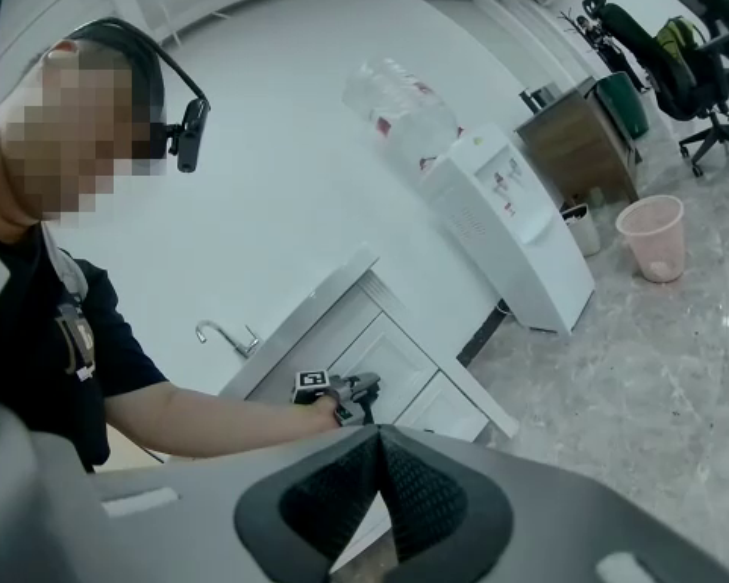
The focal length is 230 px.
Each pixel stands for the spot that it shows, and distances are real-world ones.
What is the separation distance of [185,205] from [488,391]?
62.21 inches

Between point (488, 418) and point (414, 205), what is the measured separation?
96.3 centimetres

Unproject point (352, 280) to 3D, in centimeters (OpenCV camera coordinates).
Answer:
(-2.6, -2.3, 48.6)

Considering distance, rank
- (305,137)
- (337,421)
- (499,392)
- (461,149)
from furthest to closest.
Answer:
1. (305,137)
2. (499,392)
3. (461,149)
4. (337,421)

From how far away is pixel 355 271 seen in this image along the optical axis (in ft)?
1.595

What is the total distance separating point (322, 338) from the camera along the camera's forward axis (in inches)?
19.81

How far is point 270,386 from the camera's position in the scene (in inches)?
18.31

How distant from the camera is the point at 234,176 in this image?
0.922 metres

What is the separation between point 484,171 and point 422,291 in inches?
22.79

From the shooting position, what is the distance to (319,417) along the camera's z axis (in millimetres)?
345

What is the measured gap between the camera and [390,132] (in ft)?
2.540

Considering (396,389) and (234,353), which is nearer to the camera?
(396,389)

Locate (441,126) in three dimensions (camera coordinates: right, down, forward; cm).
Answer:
(26.2, -59.6, 70.3)

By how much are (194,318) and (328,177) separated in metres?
0.846

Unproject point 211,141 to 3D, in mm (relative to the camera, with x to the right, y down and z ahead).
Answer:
(-738, -728, 904)

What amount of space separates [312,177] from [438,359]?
919 millimetres

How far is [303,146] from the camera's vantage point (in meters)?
0.986

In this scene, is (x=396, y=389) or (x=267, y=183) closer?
(x=396, y=389)

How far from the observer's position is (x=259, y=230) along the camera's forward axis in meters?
0.935

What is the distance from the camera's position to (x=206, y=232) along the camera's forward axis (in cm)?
89.1

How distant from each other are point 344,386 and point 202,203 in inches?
39.88

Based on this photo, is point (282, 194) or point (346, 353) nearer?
point (346, 353)

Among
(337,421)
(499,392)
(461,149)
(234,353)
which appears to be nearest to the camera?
(337,421)
